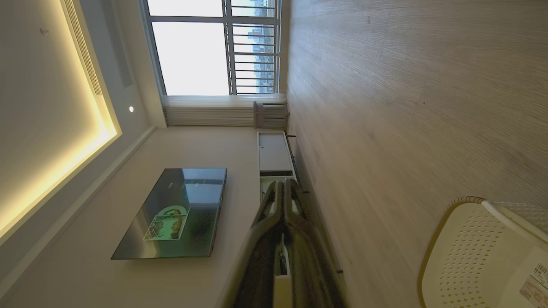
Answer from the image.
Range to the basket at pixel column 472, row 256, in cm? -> 44
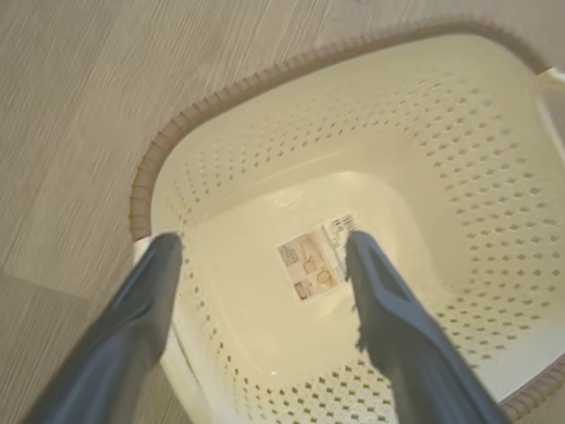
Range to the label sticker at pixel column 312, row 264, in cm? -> 38
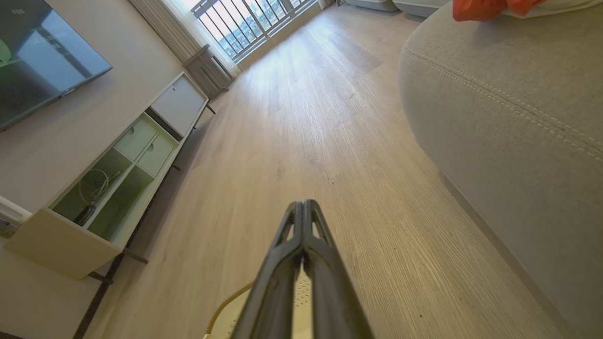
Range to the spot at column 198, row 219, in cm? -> 125
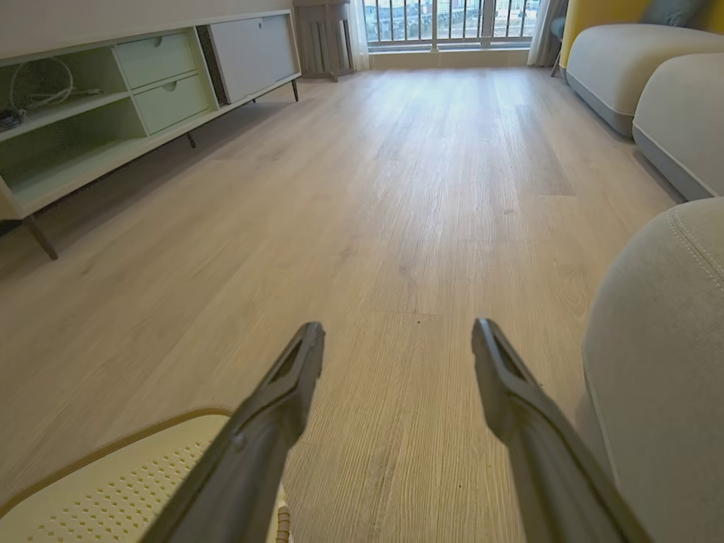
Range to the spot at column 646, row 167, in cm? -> 125
